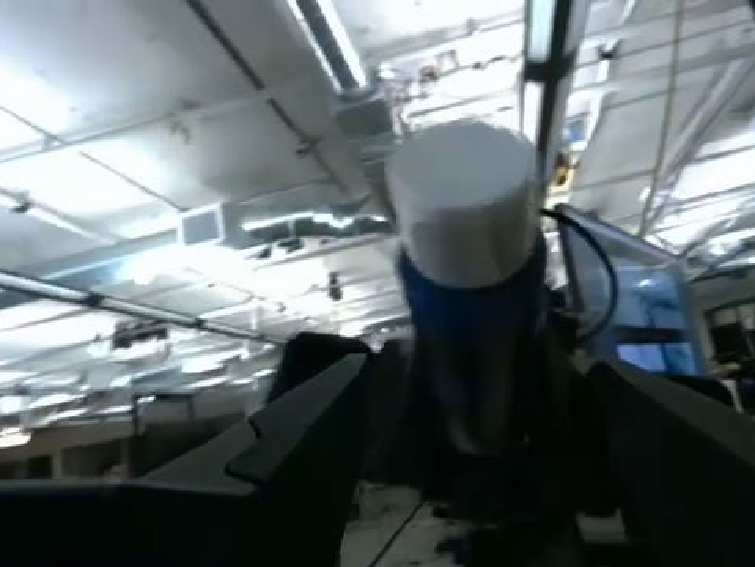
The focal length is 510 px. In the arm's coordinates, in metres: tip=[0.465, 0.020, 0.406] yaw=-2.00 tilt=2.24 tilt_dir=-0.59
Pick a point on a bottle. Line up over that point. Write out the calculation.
Bottle: at (474, 347)
Spot straight below the gripper: (485, 377)
Error right in the image ≈ 0.000 m
Error up in the image ≈ 0.003 m
Image right, in the arm's axes = (cos(yaw), sin(yaw)) = (cos(-2.00), sin(-2.00)) = (-0.416, -0.909)
Image up, in the arm's axes = (-sin(yaw), cos(yaw)) = (0.909, -0.416)
Move = error right · image right + error up · image up = 0.000 · (-0.416, -0.909) + 0.003 · (0.909, -0.416) = (0.003, -0.001) m
Target = tip + move = (0.465, 0.020) + (0.003, -0.001) = (0.468, 0.019) m
Length of the move = √(0.003² + (-0.001)²) = 0.003 m
Already lined up (within 0.02 m)? 0.003 < 0.02, so yes
